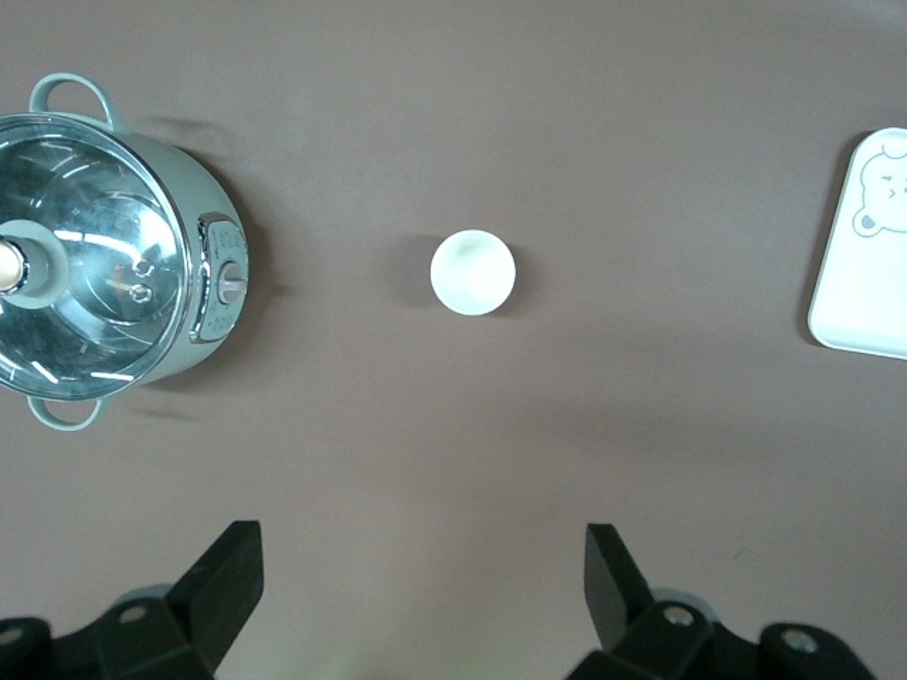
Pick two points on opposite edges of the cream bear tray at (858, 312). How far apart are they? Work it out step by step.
Actual size ≈ 20.2 cm
Edges: (857, 149), (857, 350)
Size in the image = 350 − 149 = 201 px
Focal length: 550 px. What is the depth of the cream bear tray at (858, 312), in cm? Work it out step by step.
Depth = focal length × actual size ÷ size in the image = 550 × 20.2 ÷ 201 = 55.3 cm
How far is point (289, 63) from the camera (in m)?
0.552
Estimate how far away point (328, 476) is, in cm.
62.7
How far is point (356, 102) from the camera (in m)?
0.557
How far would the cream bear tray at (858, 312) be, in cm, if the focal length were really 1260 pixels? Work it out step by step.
Depth = focal length × actual size ÷ size in the image = 1260 × 20.2 ÷ 201 = 126.6 cm
